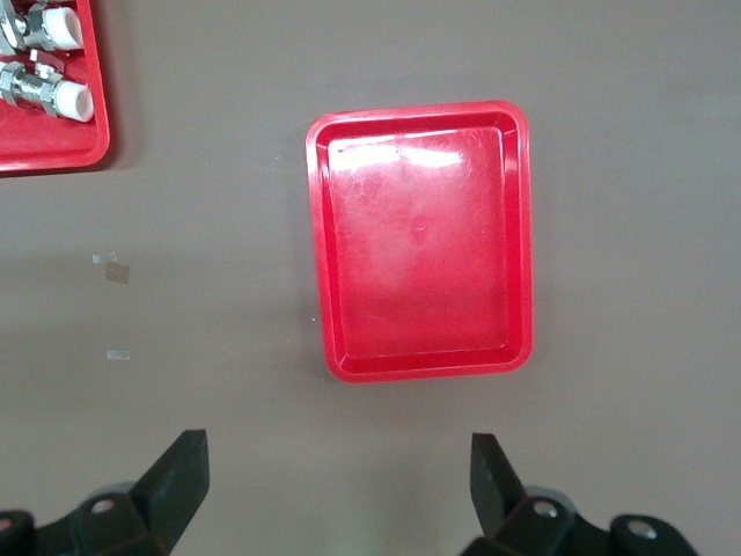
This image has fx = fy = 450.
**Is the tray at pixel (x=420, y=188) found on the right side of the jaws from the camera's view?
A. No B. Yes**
B

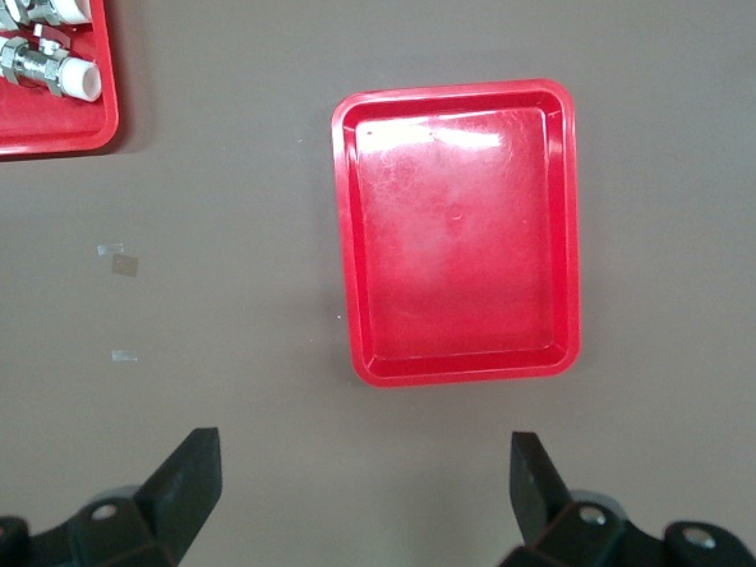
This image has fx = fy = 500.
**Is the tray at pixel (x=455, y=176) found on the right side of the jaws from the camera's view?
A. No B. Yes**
B

